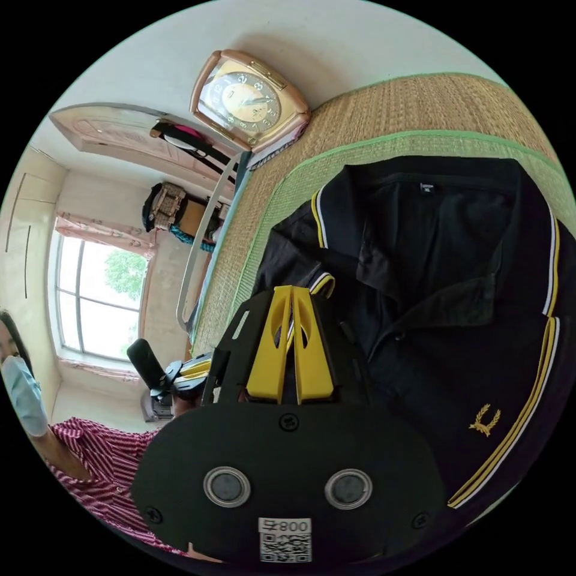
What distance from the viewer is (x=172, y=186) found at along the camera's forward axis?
177.7cm

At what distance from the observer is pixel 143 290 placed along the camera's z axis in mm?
2827

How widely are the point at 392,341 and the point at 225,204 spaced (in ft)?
9.136

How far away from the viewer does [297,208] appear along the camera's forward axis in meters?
0.377

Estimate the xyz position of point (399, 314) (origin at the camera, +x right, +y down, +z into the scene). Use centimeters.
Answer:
(13.7, 2.5, 18.7)

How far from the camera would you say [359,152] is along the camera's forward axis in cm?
26.9

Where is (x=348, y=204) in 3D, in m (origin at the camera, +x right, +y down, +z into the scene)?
(0.093, -0.143, 0.240)

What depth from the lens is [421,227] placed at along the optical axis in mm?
175

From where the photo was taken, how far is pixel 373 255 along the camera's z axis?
219 millimetres

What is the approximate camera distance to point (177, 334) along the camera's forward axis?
344.7 cm

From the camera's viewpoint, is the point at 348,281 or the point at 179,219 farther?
the point at 179,219

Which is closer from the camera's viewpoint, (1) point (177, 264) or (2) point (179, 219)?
(2) point (179, 219)

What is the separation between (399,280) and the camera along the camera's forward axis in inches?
7.79

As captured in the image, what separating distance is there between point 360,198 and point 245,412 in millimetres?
310

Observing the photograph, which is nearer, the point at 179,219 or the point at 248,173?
the point at 248,173

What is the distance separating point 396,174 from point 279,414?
0.328 m

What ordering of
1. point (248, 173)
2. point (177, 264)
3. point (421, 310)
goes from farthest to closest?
point (177, 264) > point (248, 173) > point (421, 310)

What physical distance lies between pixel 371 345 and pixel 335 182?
27.5 cm

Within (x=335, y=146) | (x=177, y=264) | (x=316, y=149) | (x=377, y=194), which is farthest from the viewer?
(x=177, y=264)

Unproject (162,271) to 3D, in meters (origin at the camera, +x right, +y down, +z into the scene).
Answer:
(-2.704, -0.475, 2.941)

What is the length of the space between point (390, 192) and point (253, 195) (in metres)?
0.609

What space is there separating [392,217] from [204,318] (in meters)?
0.890

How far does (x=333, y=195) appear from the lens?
0.844 feet
